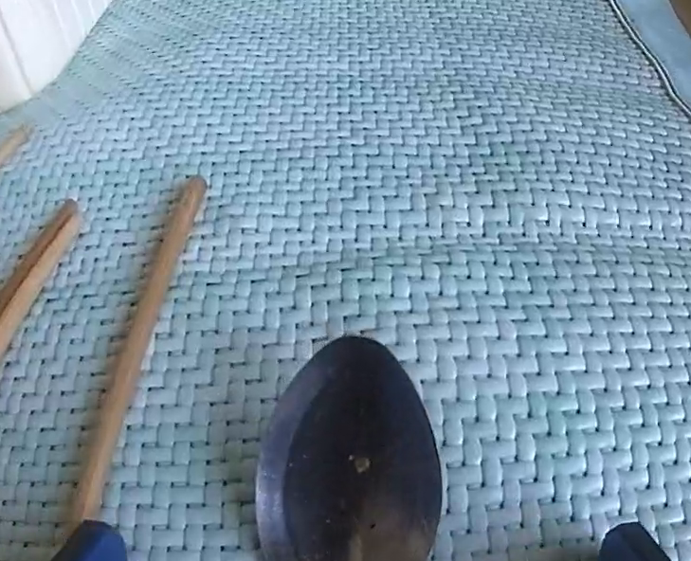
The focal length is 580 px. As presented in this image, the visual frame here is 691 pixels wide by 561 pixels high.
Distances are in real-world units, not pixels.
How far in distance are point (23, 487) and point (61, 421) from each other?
19 mm

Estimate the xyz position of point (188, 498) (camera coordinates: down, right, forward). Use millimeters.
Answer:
(46, -34, 115)

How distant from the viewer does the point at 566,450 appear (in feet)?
0.391

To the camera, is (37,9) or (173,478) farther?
(37,9)

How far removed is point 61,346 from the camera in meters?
0.139

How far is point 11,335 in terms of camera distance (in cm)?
14.0

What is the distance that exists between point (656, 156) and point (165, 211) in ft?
0.539

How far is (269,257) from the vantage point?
0.156 metres

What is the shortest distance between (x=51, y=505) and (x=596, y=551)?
12.2 cm

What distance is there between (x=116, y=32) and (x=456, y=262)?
0.196 m

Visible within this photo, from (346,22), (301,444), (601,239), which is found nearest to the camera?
(301,444)

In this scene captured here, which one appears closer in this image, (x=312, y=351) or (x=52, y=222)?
(x=312, y=351)

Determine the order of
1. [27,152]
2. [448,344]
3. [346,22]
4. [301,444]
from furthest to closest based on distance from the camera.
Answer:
[346,22]
[27,152]
[448,344]
[301,444]

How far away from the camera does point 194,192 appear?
16.7 centimetres

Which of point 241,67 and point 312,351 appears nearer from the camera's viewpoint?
point 312,351

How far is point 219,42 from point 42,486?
181 millimetres

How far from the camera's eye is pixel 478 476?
0.384 ft

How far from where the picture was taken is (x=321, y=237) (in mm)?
159

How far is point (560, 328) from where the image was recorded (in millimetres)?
138

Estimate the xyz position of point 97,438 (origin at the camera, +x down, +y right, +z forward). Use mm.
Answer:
(35, -57, 122)

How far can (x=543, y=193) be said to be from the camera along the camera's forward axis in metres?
0.168

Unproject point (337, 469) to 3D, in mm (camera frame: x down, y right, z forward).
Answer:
(36, -2, 107)

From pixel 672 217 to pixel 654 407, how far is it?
2.84 inches
